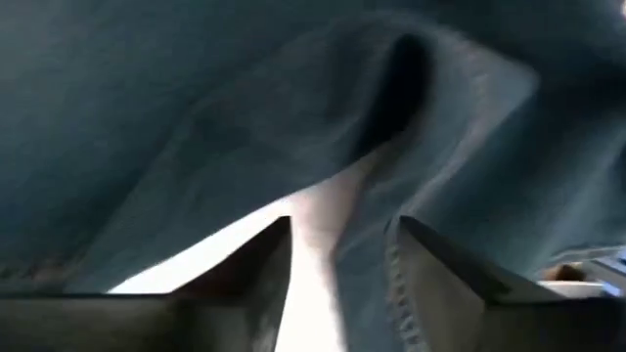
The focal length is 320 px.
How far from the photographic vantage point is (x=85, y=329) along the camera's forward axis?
0.118ft

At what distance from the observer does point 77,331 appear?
3.6 cm

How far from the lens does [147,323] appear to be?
3.5 cm

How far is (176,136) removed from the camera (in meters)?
0.12

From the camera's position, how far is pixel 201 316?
0.04 metres
